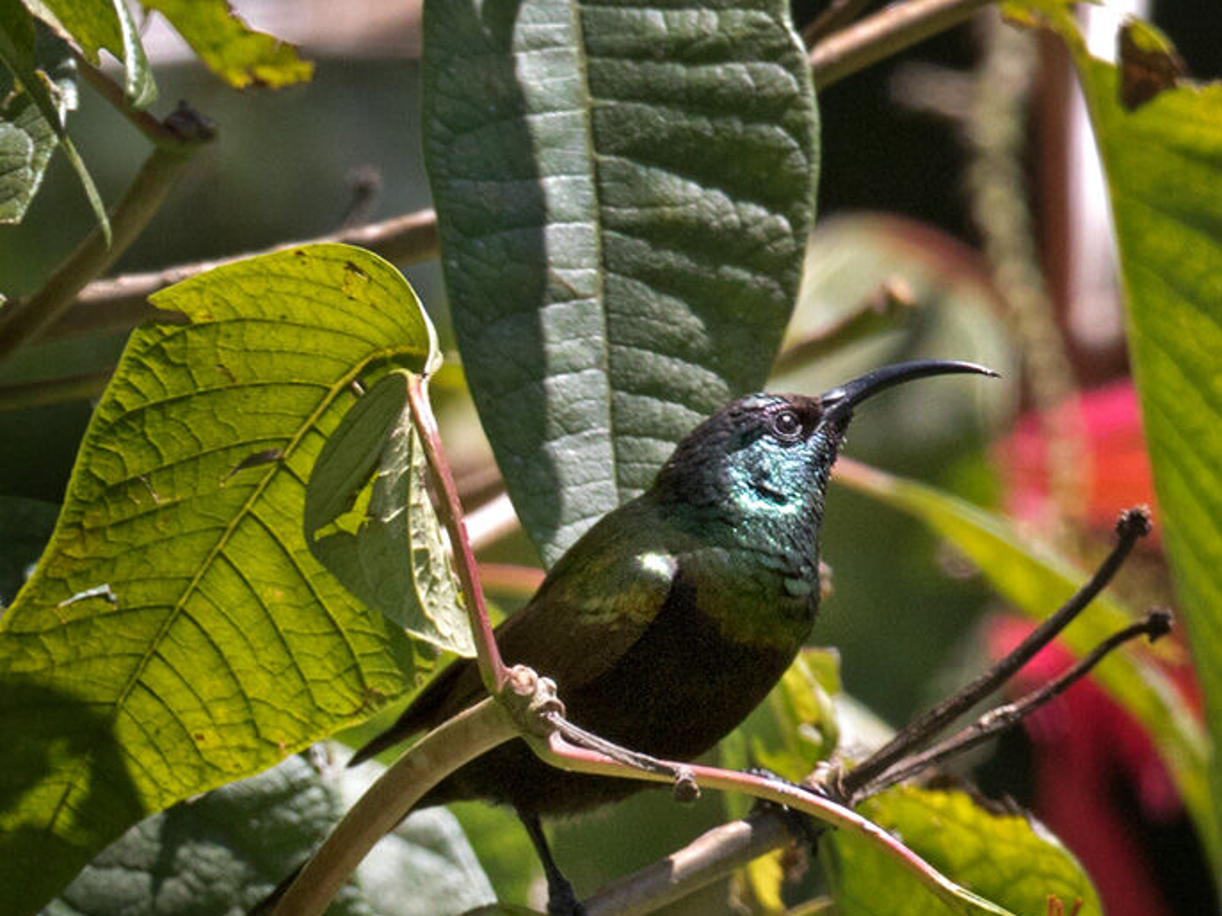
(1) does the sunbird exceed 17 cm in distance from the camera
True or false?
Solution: True
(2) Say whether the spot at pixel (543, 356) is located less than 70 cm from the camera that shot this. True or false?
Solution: True
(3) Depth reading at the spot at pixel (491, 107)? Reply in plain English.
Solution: The estimated depth of the spot at pixel (491, 107) from the camera is 34.8 cm.
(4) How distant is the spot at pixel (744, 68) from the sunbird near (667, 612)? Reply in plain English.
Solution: Straight-line distance, the sunbird near (667, 612) to the spot at pixel (744, 68): 8.1 cm.
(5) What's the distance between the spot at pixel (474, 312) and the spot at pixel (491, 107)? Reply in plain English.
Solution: distance from the spot at pixel (474, 312) to the spot at pixel (491, 107) is roughly 2.7 cm
